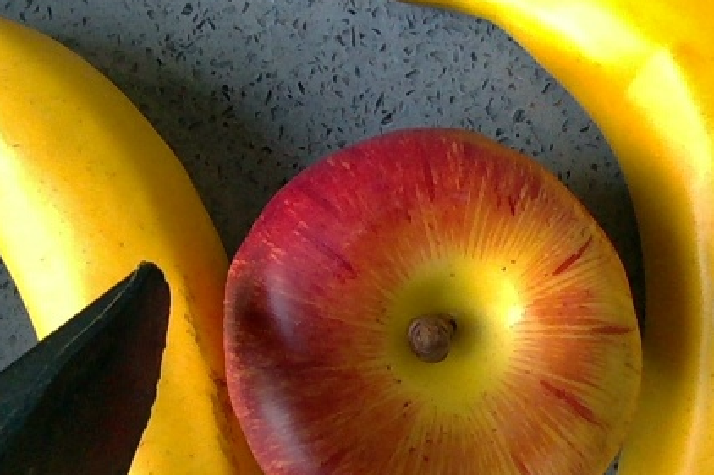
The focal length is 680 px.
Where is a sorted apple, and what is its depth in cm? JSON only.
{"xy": [433, 332], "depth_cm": 10.2}
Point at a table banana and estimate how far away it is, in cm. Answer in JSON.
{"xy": [704, 115], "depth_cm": 13.7}
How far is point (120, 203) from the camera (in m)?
0.130
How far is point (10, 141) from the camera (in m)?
0.130
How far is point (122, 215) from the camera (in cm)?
12.9
